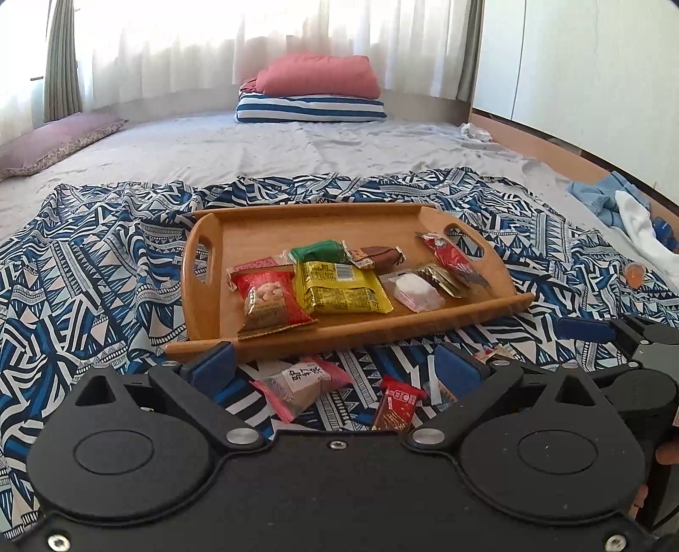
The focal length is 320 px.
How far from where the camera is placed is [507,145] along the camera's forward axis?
1259 millimetres

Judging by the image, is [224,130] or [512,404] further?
[224,130]

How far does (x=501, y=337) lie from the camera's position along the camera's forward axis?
289mm

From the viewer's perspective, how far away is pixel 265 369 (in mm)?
241

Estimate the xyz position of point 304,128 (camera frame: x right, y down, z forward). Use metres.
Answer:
(-0.116, -0.475, 1.010)

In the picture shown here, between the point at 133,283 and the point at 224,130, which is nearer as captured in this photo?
the point at 133,283

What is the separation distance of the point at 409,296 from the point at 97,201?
0.59m

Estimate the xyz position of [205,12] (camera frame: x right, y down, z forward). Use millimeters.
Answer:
(-645, -1245, 1066)

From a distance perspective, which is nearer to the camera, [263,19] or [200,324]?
[200,324]

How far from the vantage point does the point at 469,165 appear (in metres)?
0.83

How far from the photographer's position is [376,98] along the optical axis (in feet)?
4.16

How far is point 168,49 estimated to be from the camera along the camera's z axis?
3.680 feet

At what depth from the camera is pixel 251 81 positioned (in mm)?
1224

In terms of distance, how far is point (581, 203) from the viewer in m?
0.68

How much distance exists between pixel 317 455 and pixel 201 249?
0.34 metres

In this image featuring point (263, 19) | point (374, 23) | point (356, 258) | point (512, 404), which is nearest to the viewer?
point (512, 404)

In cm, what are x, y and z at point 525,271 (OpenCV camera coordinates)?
(25.6, 0.5, 37.9)

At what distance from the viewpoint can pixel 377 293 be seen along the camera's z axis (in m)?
0.31

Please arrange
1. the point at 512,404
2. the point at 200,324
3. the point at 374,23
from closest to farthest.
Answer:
the point at 512,404
the point at 200,324
the point at 374,23

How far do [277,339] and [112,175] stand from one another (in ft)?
2.28

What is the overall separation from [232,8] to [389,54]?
85.4cm

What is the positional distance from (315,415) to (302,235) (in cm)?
25.0

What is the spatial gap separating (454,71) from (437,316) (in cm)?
179.7
